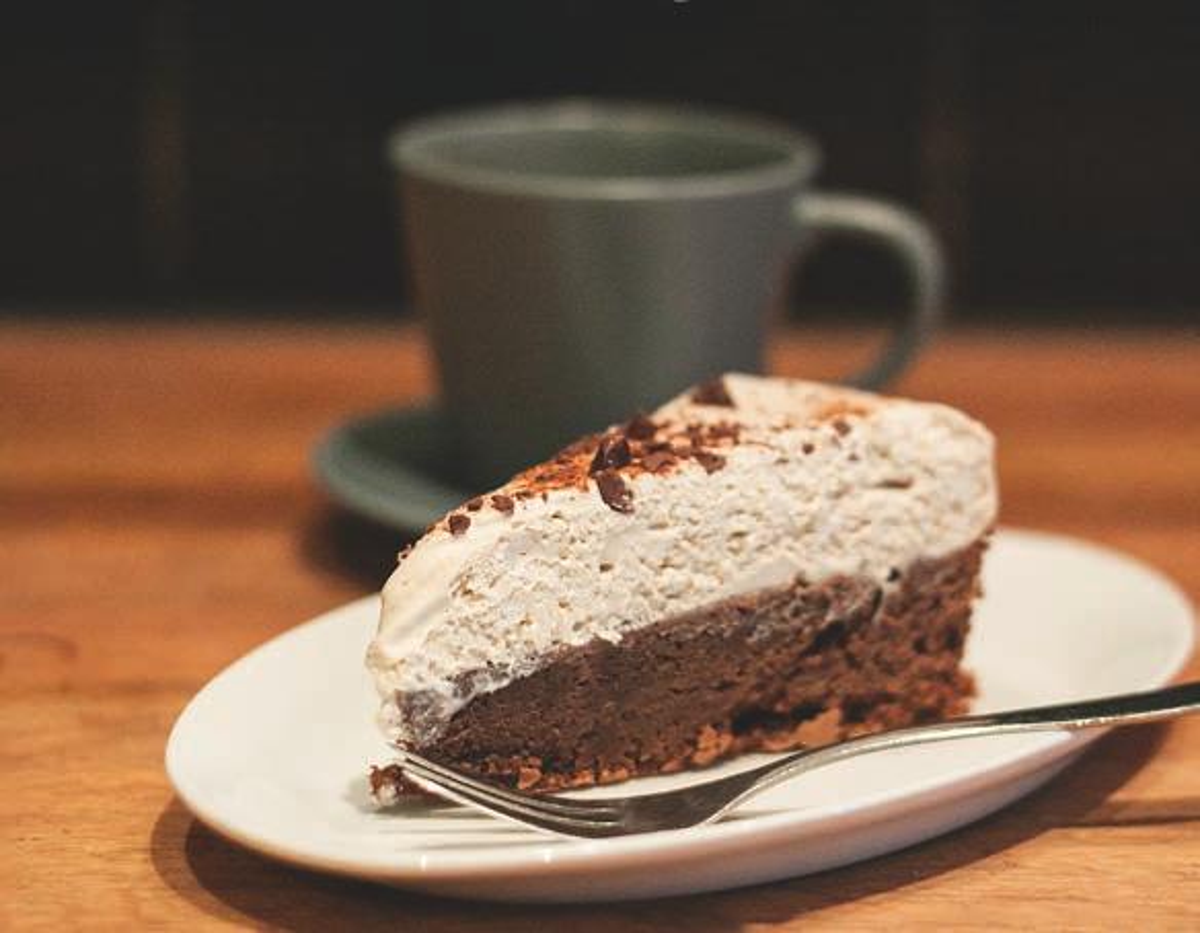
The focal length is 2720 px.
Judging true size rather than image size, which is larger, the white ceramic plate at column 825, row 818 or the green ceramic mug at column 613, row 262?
The white ceramic plate.
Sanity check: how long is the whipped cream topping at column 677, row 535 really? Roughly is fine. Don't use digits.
Eleven centimetres.
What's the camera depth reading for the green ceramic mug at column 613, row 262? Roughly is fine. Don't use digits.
Fifty-five centimetres.
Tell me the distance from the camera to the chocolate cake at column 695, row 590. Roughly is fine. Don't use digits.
Forty-six centimetres.
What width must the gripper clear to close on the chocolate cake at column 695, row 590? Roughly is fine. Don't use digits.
Six centimetres.
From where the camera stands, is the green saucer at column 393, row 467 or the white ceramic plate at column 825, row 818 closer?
The white ceramic plate.
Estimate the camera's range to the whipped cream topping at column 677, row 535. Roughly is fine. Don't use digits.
Forty-six centimetres.
